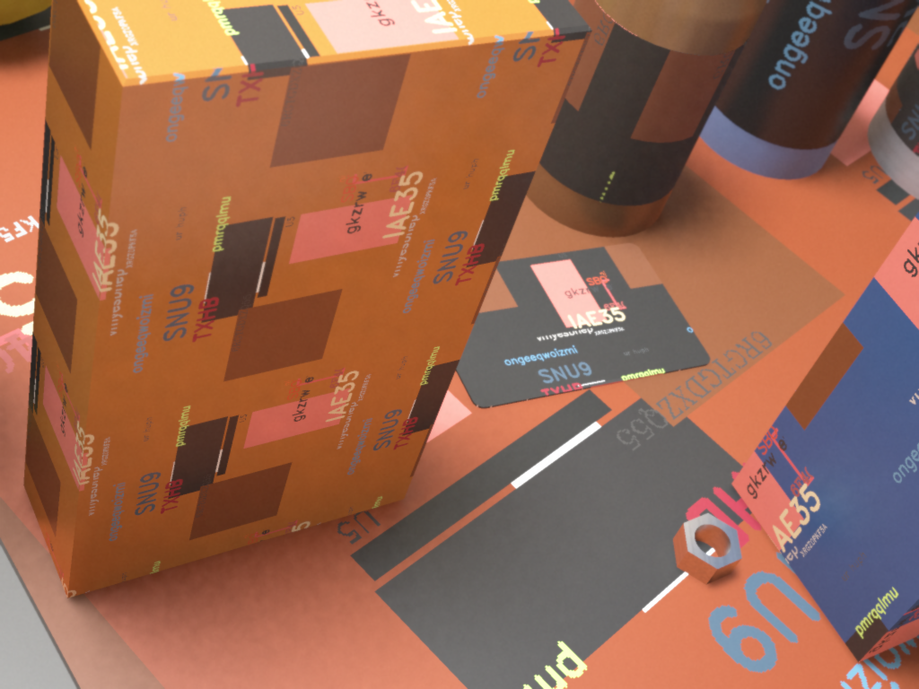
Query: Depth ordering question: the spot at x=618, y=128 in front of the box at x=266, y=257 relative to the camera? True or false?
Result: false
Query: Estimate how far from the lens the card at x=573, y=327 is. (Unit: centimetres) A rough figure will do.
Result: 45 cm
Query: By how much does the camera's distance to the spot at x=679, y=228 exceed its distance to the spot at x=721, y=555 (centimetres)? A rough figure will do.
Result: 9 cm
Query: Identify whichever of the nut at x=712, y=536 and the spot at x=267, y=164 lies farther from the camera.
Result: the nut at x=712, y=536
Query: how far is the card at x=573, y=327 from the nut at x=712, y=536 in real life
(Unit: centimetres) A rough figure will do.
Result: 8 cm
